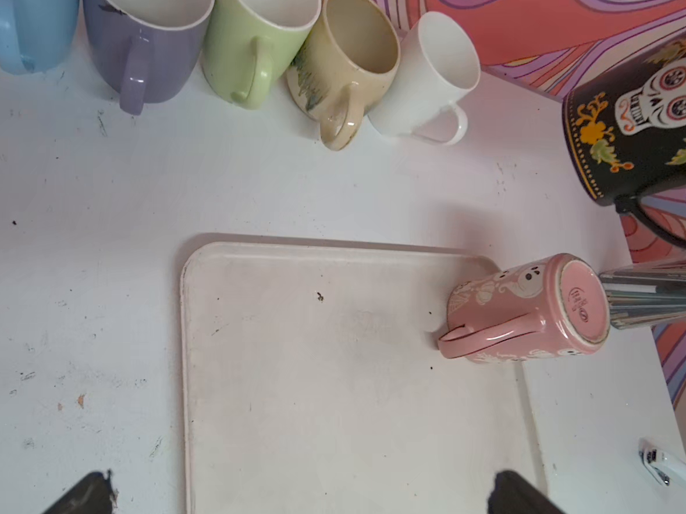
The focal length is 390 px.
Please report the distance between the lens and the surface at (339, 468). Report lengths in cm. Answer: 32cm
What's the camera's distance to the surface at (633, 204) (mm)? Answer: 348mm
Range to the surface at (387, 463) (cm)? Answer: 35cm
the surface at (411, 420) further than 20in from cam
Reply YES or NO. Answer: NO
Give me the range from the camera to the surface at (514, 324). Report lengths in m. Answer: 0.36m
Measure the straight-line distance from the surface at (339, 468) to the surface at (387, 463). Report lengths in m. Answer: 0.05m
